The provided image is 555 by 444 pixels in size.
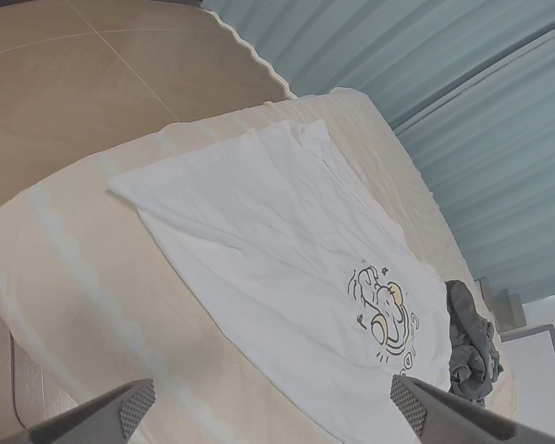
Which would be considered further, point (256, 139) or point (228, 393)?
point (256, 139)

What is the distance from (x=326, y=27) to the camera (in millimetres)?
1358

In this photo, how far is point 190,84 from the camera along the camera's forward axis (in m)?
1.048

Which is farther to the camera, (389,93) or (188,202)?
(389,93)

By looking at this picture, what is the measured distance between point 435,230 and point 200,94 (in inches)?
46.63

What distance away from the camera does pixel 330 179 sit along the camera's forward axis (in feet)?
1.623

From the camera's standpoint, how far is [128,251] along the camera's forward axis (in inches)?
7.50

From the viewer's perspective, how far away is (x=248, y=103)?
1286 mm

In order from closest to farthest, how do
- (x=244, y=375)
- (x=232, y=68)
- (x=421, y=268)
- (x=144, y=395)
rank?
(x=144, y=395) < (x=244, y=375) < (x=421, y=268) < (x=232, y=68)

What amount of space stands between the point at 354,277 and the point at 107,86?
1.012 metres

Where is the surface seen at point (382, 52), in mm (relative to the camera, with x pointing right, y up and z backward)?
(610, 1011, -1293)

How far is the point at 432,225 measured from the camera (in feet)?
3.245

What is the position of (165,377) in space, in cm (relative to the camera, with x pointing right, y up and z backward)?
(-9.0, -12.2, -16.5)

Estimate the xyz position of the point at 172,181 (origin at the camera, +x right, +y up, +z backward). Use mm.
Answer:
(-108, 44, -249)

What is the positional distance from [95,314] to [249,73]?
1.647m

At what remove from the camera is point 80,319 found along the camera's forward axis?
0.492ft

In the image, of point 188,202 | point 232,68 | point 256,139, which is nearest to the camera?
point 188,202

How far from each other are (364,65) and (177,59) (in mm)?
1053

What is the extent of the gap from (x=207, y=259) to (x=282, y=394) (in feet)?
0.516

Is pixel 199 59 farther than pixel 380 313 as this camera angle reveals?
Yes

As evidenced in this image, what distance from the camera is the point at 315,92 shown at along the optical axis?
161.6 centimetres

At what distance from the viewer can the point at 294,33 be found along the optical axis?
4.787 feet

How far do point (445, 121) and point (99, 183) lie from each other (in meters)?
1.669
